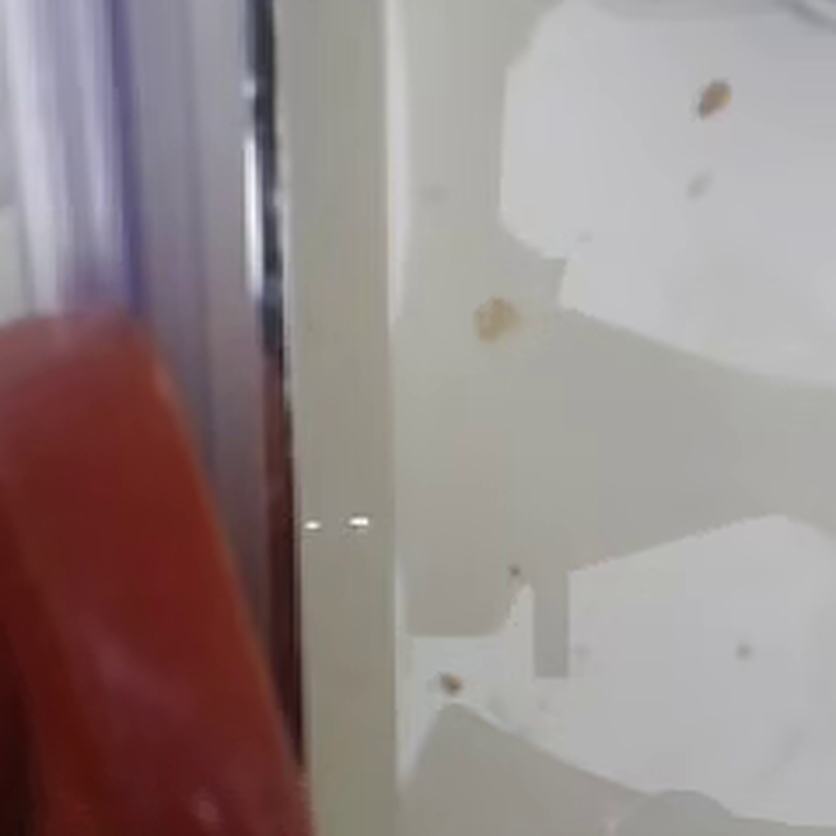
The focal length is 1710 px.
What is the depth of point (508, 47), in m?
0.14
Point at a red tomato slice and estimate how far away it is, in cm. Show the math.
Position in the image: (162, 673)
Endpoints: (74, 702), (262, 644)
Size in the image = √((262 − 74)² + (702 − 644)²) = 197 px
Physical size ≈ 1.2 cm
Depth = focal length × physical size / size in the image = 1710 × 1.2 / 197 = 10.4 cm
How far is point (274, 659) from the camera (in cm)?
16.4
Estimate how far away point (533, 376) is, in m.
0.15
